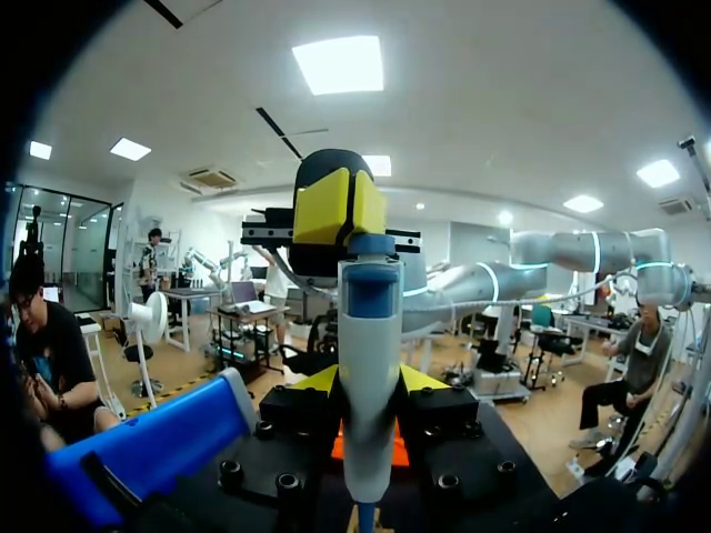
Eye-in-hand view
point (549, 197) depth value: 286cm
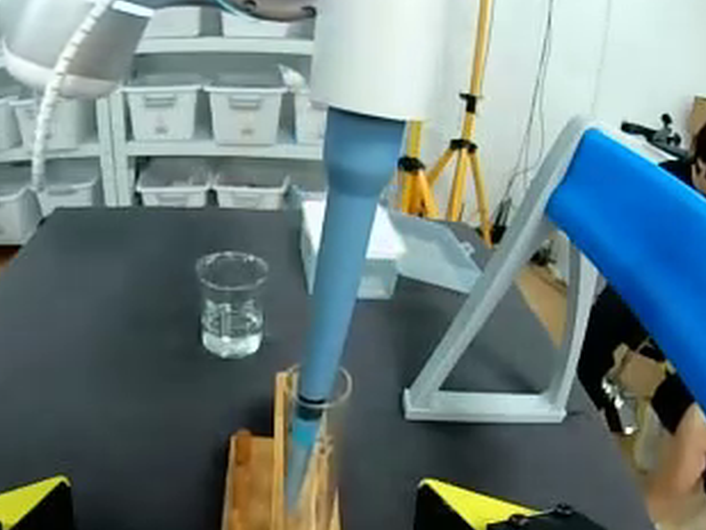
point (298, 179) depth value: 217cm
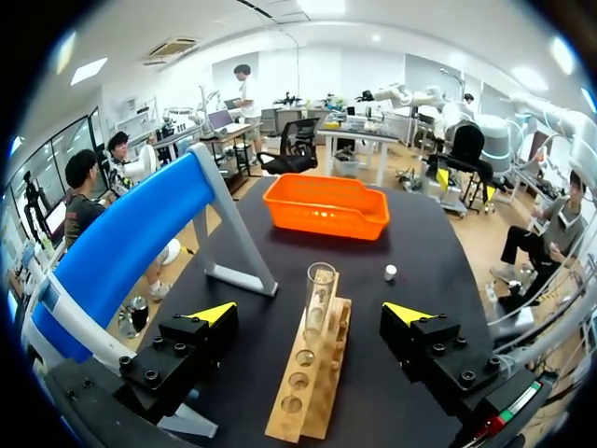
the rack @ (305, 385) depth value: 17cm
